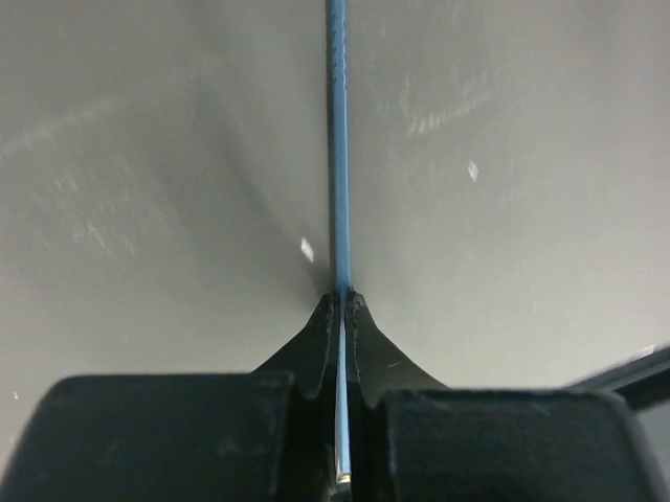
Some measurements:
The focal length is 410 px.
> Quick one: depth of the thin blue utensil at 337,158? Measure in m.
0.128 m
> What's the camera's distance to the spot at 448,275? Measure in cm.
15.5 cm
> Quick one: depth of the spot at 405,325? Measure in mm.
163 mm
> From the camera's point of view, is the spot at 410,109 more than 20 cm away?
no
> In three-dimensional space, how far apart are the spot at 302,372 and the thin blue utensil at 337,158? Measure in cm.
7.2 cm
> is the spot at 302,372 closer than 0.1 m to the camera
yes
